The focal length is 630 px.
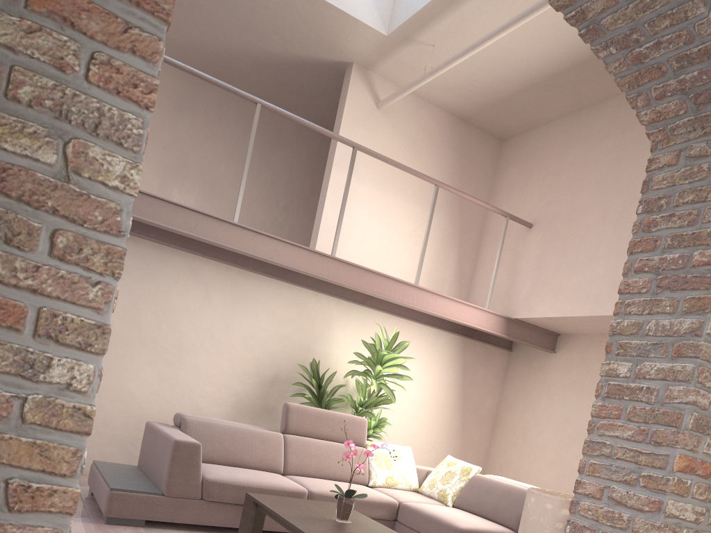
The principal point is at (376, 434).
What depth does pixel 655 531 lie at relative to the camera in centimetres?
212

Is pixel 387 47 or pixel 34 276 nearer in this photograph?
pixel 34 276

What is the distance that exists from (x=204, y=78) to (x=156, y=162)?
99.7 inches

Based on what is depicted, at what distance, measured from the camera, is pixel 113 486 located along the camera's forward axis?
3.91m

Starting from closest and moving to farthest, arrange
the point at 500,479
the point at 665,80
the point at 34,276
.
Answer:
1. the point at 34,276
2. the point at 665,80
3. the point at 500,479

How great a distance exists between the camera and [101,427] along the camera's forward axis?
530cm

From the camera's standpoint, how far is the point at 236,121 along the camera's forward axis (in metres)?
7.24

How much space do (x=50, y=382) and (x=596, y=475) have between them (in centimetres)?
188

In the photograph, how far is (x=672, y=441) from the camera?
2114 mm

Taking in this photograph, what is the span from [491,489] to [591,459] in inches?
101

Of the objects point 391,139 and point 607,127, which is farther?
point 391,139

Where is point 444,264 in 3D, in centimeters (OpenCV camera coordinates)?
(74, -186, 688)

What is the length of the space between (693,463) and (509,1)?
4263 millimetres

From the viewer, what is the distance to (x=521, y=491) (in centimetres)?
473

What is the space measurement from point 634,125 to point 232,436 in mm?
4342

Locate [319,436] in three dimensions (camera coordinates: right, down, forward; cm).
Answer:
(-48, 2, 526)

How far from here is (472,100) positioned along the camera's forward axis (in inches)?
247

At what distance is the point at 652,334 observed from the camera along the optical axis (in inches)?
88.5

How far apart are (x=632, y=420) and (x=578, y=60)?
14.4 feet

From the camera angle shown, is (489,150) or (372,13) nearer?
(372,13)

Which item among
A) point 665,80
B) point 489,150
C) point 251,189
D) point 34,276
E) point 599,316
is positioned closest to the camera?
point 34,276

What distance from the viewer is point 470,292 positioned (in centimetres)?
708

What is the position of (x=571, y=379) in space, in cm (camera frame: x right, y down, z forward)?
(201, -57, 651)
